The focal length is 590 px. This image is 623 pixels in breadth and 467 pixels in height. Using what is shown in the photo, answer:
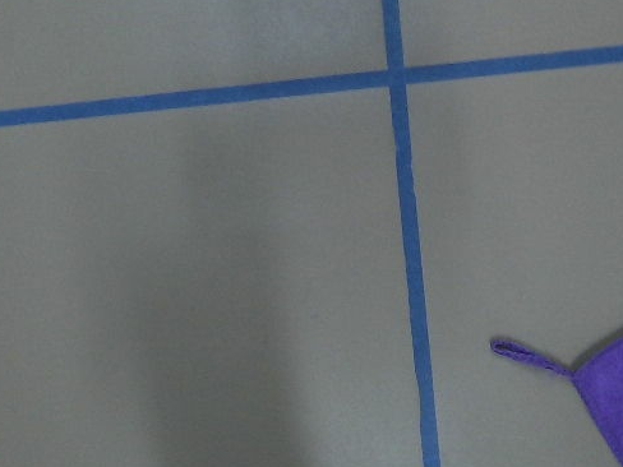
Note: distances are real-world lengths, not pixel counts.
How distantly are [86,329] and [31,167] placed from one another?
10.6 centimetres

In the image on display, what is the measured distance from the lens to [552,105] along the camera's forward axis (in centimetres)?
35.2

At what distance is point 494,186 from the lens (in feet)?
1.157

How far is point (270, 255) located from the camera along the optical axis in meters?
0.358

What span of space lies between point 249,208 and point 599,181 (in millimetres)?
209

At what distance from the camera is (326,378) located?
1.161ft

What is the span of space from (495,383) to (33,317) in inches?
11.18

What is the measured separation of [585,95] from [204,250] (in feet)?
0.806

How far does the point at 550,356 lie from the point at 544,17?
0.663 feet

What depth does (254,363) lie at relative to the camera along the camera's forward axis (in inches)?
14.02

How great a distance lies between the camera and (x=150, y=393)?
35.9 cm

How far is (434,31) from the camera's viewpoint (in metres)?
0.357

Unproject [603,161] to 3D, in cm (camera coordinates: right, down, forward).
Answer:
(17.3, -4.3, 35.0)

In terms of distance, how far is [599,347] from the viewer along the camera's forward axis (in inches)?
13.69

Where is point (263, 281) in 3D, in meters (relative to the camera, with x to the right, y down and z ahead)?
(-0.029, 0.029, 0.357)

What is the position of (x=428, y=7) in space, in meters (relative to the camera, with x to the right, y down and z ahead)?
(0.070, -0.136, 0.357)

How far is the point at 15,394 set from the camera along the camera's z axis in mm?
363

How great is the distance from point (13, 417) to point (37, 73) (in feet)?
0.702
